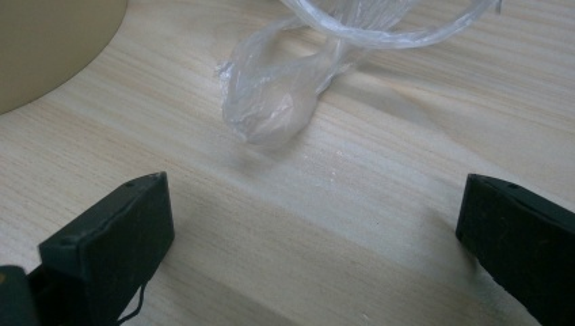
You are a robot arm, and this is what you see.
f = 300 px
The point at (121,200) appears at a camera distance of 6.7 centimetres.
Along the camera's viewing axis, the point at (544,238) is 6.0 centimetres out.
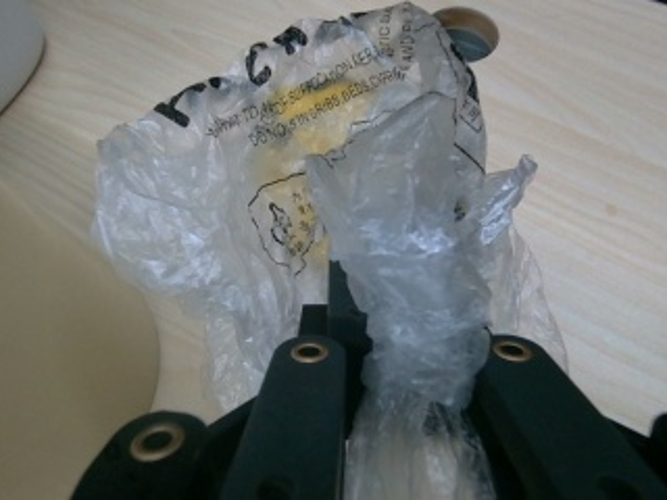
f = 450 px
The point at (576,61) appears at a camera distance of 27.6 centimetres.
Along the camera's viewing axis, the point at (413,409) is 7.6 centimetres out.
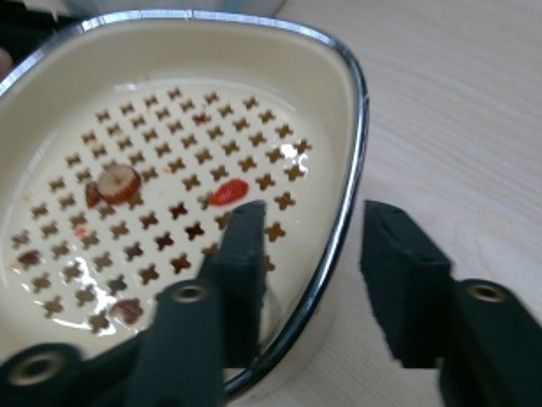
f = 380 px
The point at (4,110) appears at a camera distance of 15.1 centimetres.
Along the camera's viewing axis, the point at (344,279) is 22.7 centimetres out.
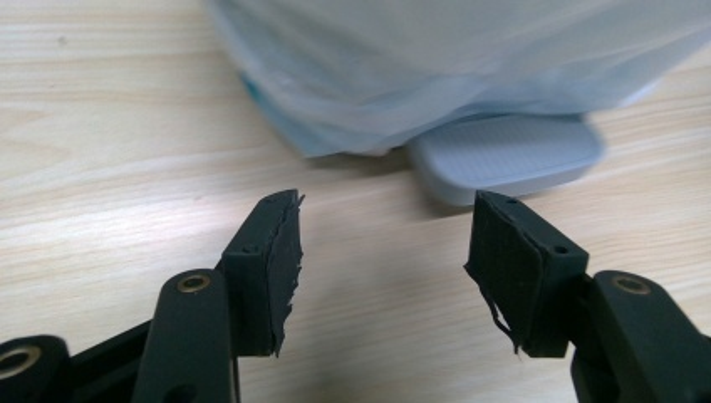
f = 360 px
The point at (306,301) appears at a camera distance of 12.3 centimetres.
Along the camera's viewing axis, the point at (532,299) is 7.2 centimetres out.
